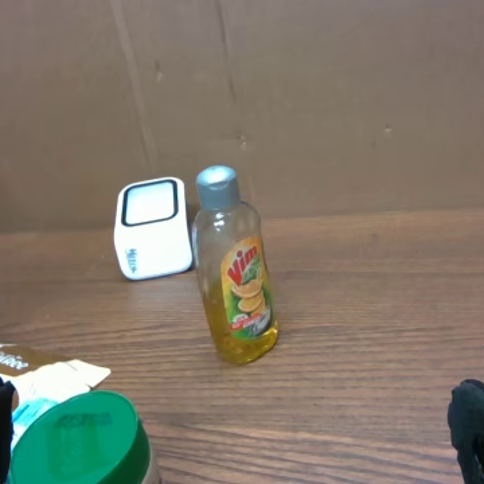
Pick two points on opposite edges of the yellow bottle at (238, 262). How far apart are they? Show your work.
True size ≈ 5.5 cm
Edge pixels: (196, 270), (264, 258)
Size in pixels = √((264 - 196)² + (270 - 258)²) = 69 px
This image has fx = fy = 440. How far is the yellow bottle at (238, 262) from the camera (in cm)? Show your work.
Depth = focal length · true size / size in pixels = 440 · 5.5 / 69 = 35.1 cm
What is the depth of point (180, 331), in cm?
42.8
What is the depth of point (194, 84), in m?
0.583
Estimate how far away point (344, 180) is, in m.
0.592
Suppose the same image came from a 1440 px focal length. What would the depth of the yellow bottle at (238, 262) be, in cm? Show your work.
Depth = focal length · true size / size in pixels = 1440 · 5.5 / 69 = 114.8 cm
